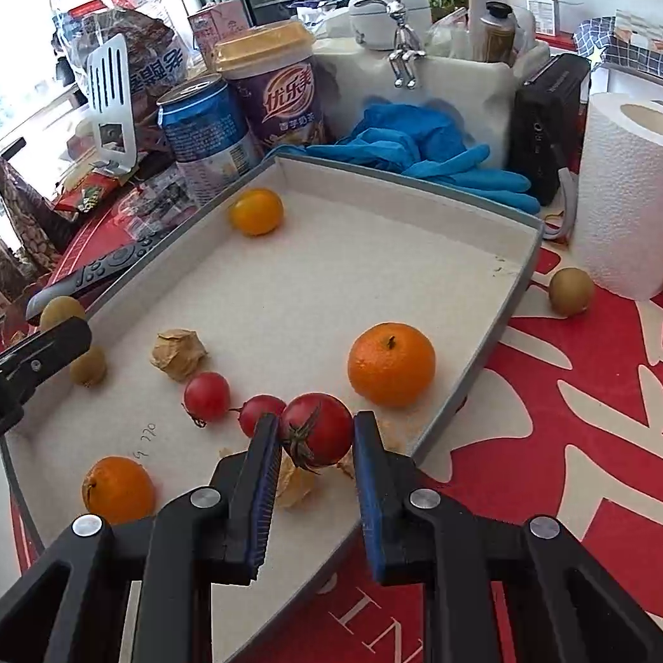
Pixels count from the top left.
Pushing the longan to the paper roll moves it, in depth from the camera, closer
Horizontally in the image, the paper roll is, relative to the small yellow-orange fruit seen at (255, 211), to the right.
In the photo, the paper roll appears, relative to the papery husked fruit seen at (179, 355), more to the right.
the location of the papery husked fruit seen at (179, 355) relative to the red cherry tomato seen at (314, 419), in camera left/right, up/down, forward/back: 71 millimeters left, 11 millimeters up and 85 millimeters forward
In image terms, the vertical direction the papery husked fruit seen at (179, 355) must move to reach the small yellow-orange fruit seen at (255, 211) is up.
To place the longan at the small yellow-orange fruit seen at (255, 211), the robot would have to move it horizontally to the right in the image.
For the small yellow-orange fruit seen at (255, 211) versus the longan in the camera frame, the vertical direction is up.
